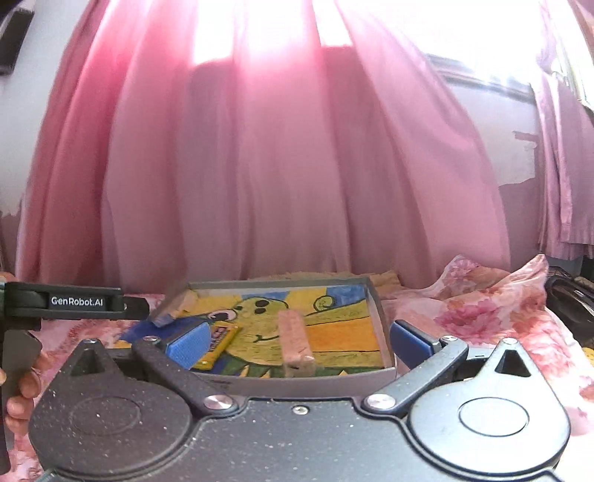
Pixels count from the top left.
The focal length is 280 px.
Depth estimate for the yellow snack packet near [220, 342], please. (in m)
0.353
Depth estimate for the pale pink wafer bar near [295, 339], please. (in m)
0.320
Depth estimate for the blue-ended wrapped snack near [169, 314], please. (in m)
0.429
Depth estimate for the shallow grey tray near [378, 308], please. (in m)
0.382
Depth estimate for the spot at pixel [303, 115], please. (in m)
0.471
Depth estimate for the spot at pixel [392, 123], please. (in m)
0.373
